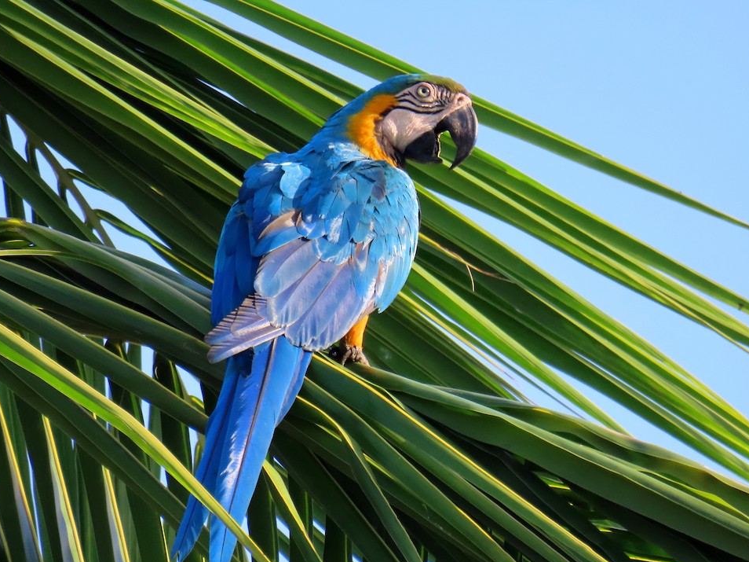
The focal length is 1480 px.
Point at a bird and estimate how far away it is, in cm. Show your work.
Location: (312, 273)
Edges: (172, 552), (414, 74)
Apparent size = √((414 - 172)² + (552 - 74)²) = 536 px
Physical size ≈ 70.0 cm
Distance from the camera = focal length × physical size / apparent size = 1480 × 70.0 / 536 = 193.3 cm
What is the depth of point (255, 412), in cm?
157.2
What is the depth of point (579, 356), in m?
1.818
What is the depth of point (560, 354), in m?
1.820
